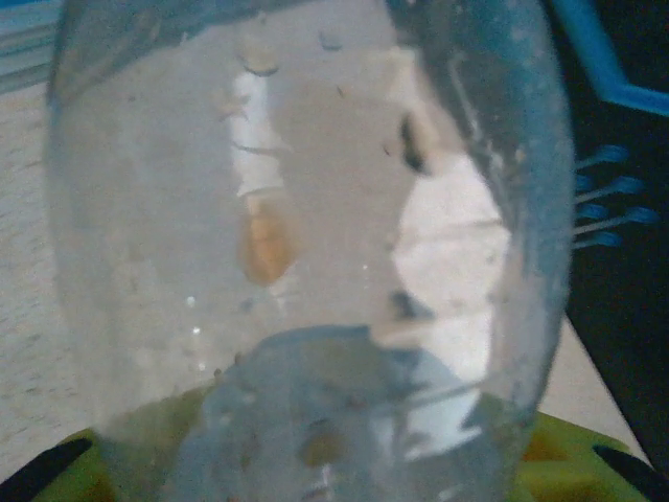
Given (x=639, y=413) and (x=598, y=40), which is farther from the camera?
(x=639, y=413)

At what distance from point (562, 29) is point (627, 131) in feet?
0.369

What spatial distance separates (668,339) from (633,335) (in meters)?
0.032

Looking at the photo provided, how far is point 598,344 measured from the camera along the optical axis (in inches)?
20.76

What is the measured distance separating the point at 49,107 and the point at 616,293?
22.35 inches

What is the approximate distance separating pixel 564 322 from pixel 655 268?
0.127 meters

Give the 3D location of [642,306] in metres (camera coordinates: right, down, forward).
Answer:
(0.356, 0.065, 0.465)

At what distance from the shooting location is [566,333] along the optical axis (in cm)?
52.0

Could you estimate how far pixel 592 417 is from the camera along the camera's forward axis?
20.37 inches

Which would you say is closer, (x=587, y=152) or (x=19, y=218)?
(x=19, y=218)

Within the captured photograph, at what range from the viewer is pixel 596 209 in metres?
0.434

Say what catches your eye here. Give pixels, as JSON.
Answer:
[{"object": "clear bottle", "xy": [304, 241]}]

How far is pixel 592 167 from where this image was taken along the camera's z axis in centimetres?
41.4

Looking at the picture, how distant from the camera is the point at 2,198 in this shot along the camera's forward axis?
0.211m

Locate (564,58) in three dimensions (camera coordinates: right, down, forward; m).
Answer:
(0.215, -0.179, 0.375)

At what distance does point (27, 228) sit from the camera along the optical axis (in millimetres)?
215

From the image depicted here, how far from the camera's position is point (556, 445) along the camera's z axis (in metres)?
0.062

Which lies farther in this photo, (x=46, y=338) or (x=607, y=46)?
(x=607, y=46)
